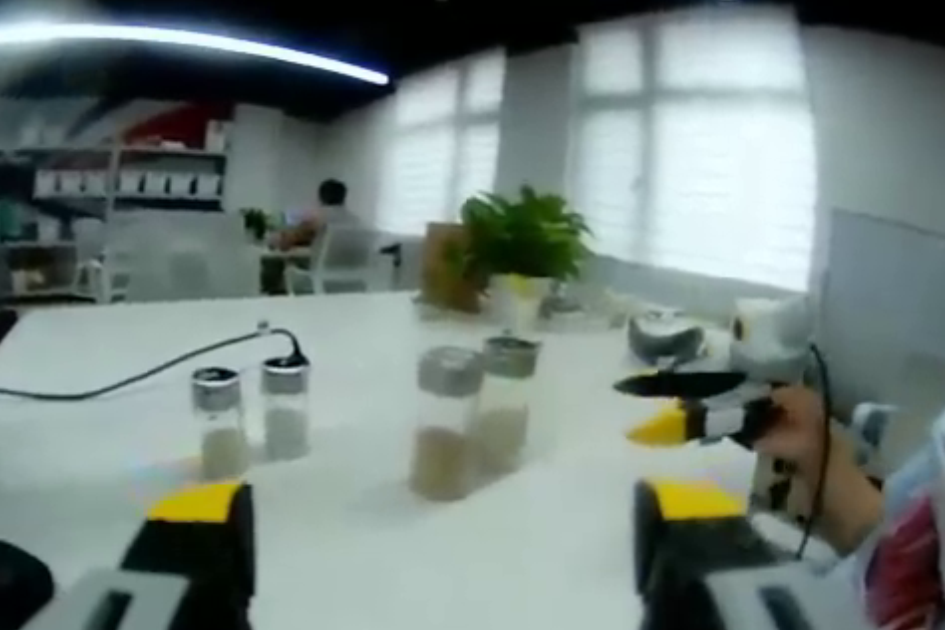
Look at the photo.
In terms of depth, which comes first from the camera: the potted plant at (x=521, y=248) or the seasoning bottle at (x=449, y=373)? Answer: The seasoning bottle.
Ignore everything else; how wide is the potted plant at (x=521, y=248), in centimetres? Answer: 33.2 centimetres.
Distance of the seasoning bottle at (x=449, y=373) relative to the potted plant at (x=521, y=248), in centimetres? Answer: 78.1 centimetres.
